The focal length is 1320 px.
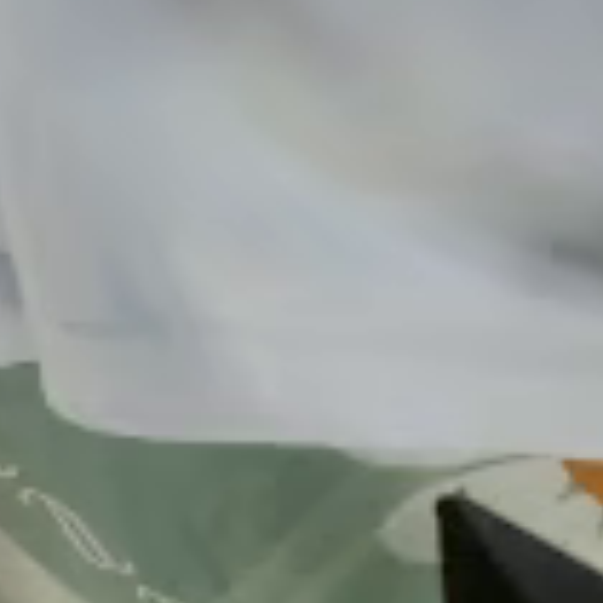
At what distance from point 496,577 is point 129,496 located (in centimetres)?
12.8

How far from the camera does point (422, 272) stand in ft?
0.709

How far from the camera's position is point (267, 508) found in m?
0.262

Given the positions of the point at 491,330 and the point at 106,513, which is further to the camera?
the point at 106,513

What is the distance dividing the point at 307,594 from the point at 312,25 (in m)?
0.119

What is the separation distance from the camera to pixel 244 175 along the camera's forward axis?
0.227 metres

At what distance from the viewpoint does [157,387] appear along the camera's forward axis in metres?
0.263

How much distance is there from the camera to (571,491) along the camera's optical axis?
0.218 meters

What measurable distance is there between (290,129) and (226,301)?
4.0cm

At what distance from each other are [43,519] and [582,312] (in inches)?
6.06

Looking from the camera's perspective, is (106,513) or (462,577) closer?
(462,577)

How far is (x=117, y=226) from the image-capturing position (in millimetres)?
250

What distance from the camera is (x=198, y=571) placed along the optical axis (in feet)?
0.926

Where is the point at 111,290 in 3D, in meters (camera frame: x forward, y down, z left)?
(0.258, -0.002, 0.037)

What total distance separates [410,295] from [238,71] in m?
0.047

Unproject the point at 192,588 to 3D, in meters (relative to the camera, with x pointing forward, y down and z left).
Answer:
(0.286, 0.062, 0.024)

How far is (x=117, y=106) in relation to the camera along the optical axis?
23.6 cm

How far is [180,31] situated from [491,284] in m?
0.066

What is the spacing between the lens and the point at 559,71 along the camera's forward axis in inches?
7.33

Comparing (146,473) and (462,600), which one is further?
(146,473)

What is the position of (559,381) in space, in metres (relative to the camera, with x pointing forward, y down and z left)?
(0.211, 0.013, -0.040)
